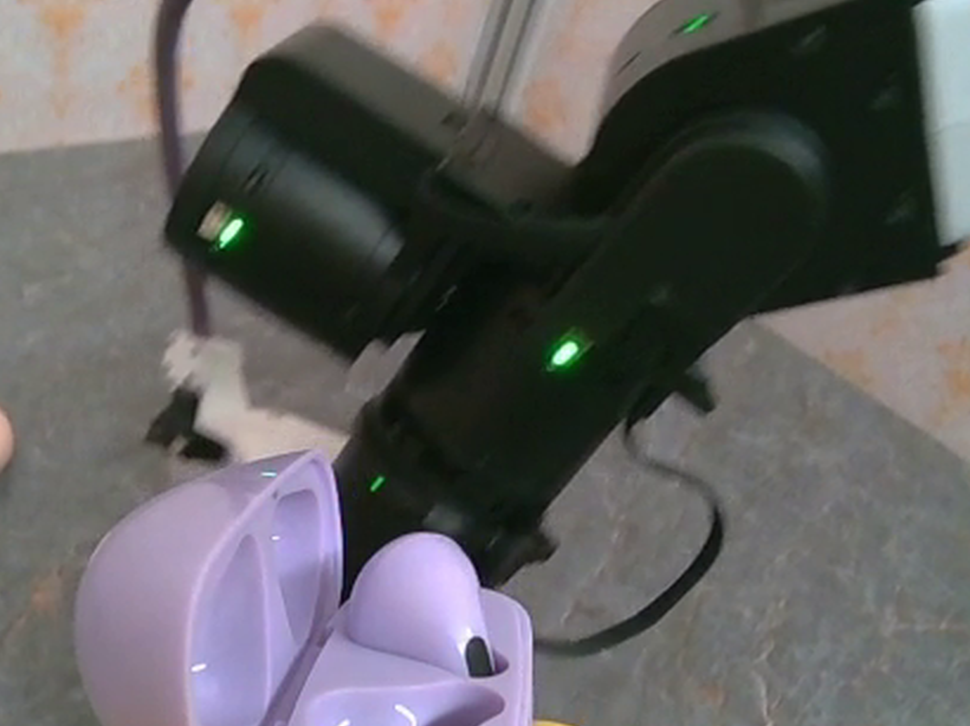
[request] With x growing to the right, is centre_x minus the lilac case at (225, 677)'s x less than zero?
A) no B) yes
[reply] A
[request] Suppose a robot drags the lilac case at (225, 677) a little to the left. Relative to the image, is that away from the centre or toward the centre?
A) toward the centre B) away from the centre
[reply] B
